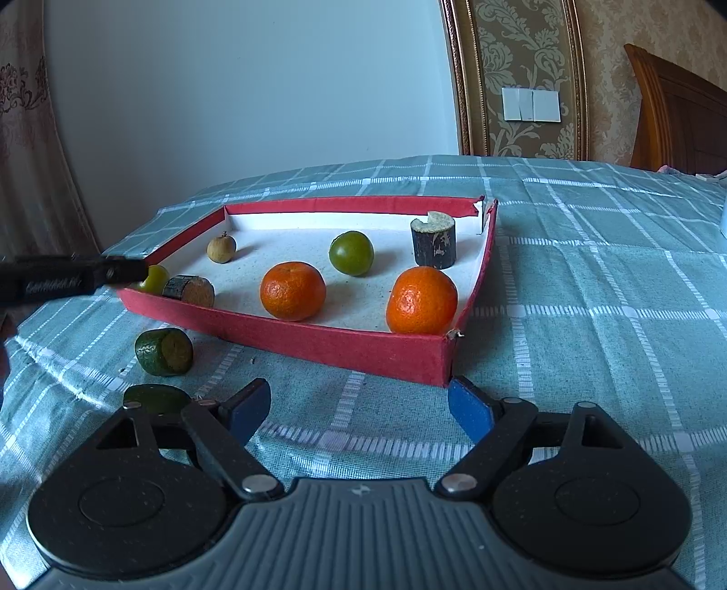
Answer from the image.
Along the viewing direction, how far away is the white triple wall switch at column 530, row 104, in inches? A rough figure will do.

It's roughly 27 in from the lens.

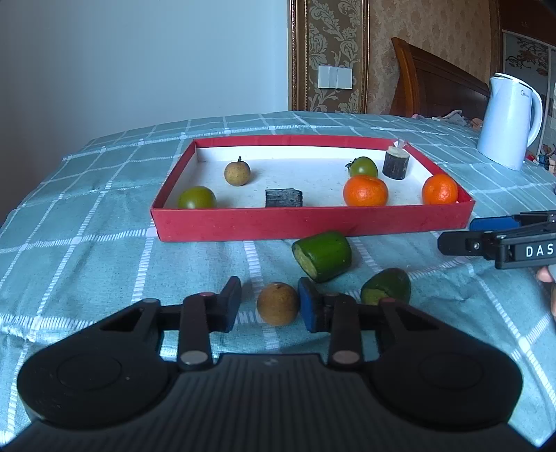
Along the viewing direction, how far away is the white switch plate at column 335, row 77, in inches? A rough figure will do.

It's roughly 35 in from the lens.

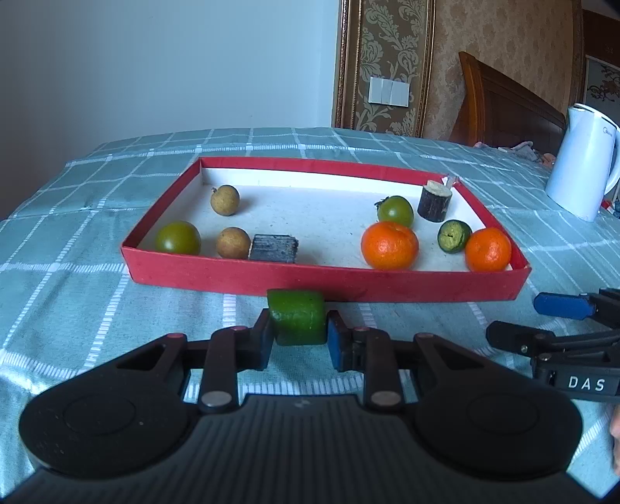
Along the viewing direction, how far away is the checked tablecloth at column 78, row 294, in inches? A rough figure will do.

It's roughly 7 in from the lens.

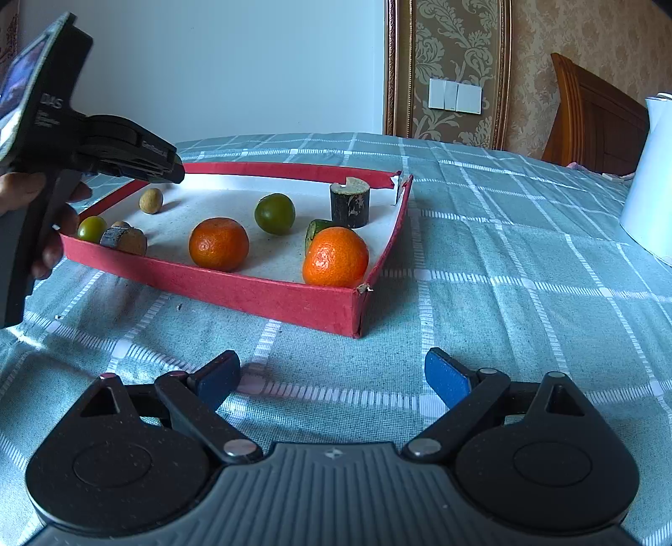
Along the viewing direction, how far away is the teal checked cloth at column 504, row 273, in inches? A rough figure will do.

It's roughly 9 in from the lens.

